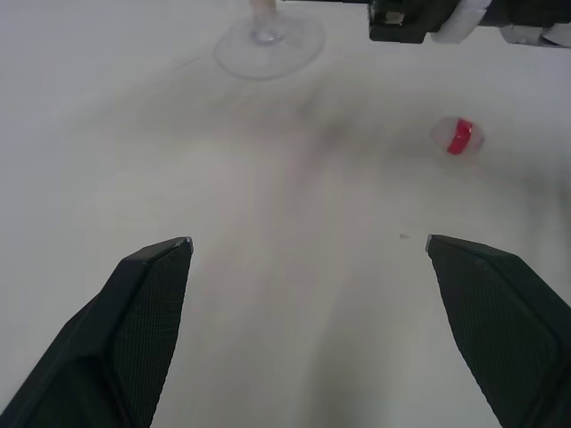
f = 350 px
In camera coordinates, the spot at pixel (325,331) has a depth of 174 mm.
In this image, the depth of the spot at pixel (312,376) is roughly 160 mm.
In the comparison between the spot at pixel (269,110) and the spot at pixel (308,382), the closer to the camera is the spot at pixel (308,382).
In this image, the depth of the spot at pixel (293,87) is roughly 321 mm.
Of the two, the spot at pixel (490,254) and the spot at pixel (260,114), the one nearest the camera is the spot at pixel (490,254).
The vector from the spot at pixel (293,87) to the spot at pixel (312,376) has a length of 248 mm.
